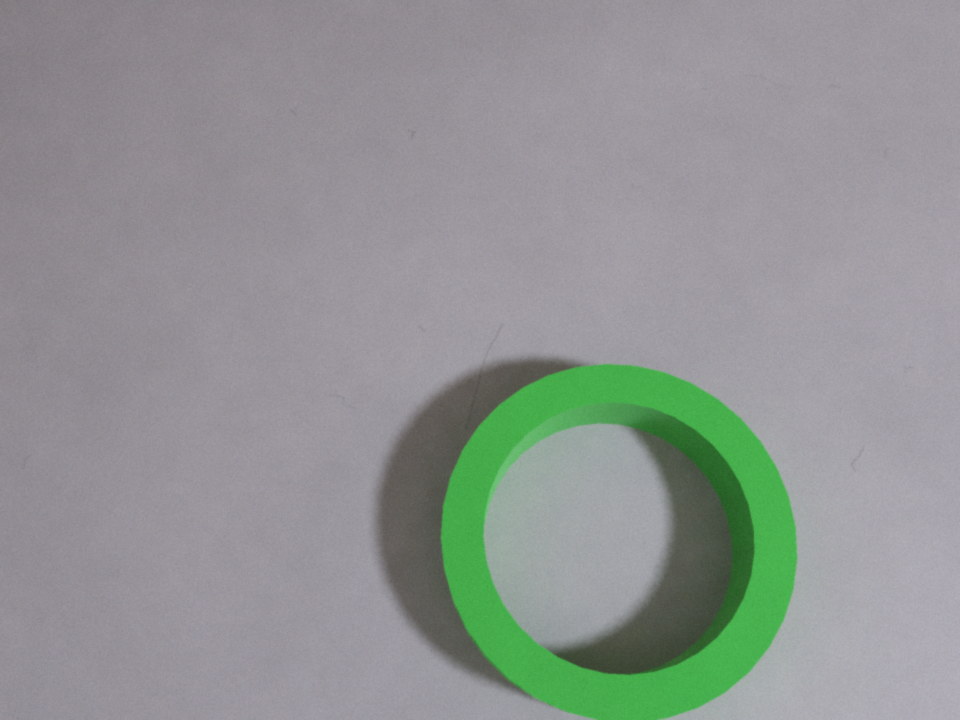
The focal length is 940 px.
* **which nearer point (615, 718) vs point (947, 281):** Point (615, 718).
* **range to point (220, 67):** 34.1 cm.
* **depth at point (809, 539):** 28.7 cm.
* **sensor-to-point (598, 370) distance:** 27.9 cm.
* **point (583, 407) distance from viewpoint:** 27.7 cm.
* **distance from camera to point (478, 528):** 26.3 cm.
